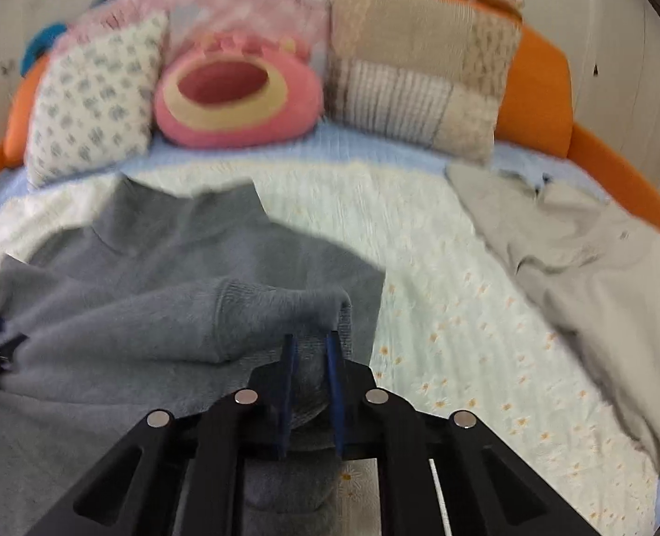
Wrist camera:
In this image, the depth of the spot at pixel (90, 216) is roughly 31.1 cm.
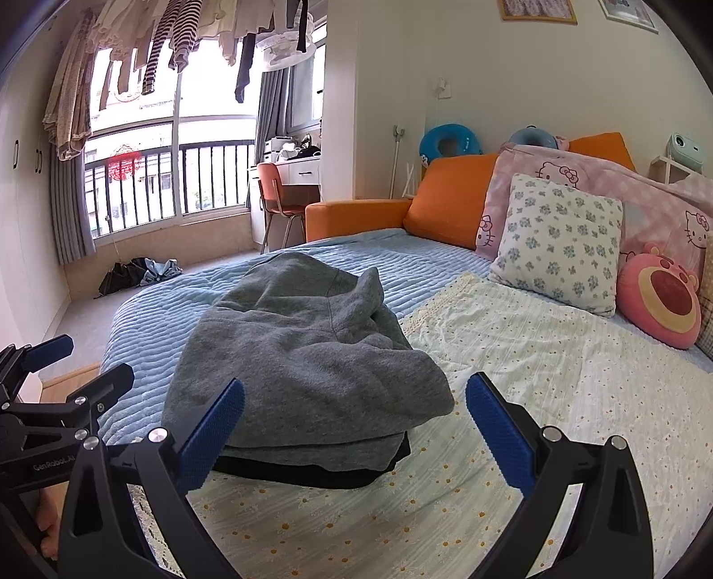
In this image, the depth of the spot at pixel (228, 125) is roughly 205.1 cm.
